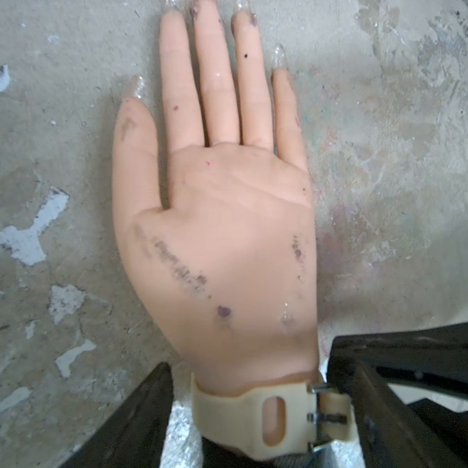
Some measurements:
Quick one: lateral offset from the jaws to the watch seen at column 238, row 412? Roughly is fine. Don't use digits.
One centimetre to the left.
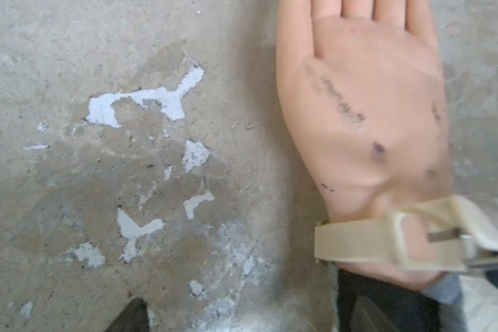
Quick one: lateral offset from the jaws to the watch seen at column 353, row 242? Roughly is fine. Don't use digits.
Four centimetres to the right.
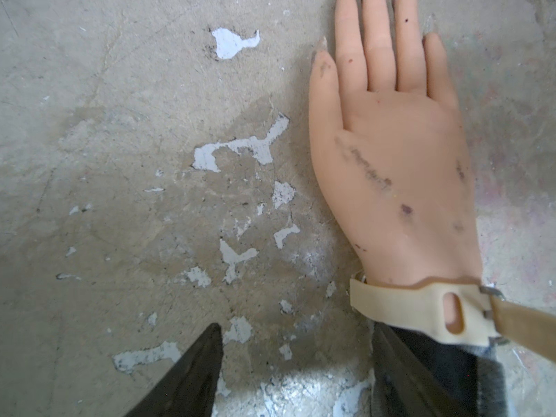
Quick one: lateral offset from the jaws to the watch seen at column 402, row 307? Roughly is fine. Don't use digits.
Four centimetres to the right.
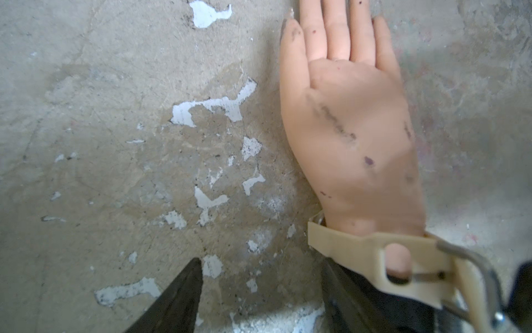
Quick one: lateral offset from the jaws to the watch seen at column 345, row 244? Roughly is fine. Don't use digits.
Four centimetres to the right.
